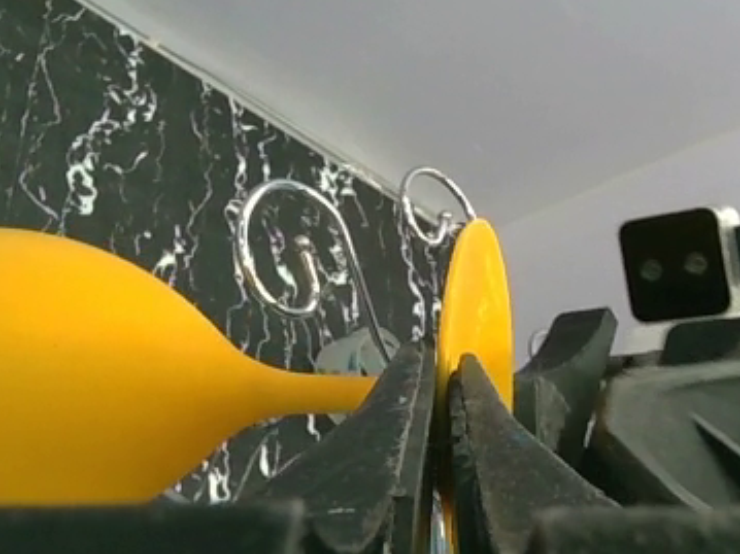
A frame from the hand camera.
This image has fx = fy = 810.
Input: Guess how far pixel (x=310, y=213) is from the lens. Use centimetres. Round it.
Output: 85 centimetres
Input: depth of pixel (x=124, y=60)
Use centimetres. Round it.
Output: 72 centimetres
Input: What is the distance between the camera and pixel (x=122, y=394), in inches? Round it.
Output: 7 inches
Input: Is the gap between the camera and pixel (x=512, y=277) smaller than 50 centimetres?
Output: No
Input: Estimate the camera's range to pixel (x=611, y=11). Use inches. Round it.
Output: 31 inches
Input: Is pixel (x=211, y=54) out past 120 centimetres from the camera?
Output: No
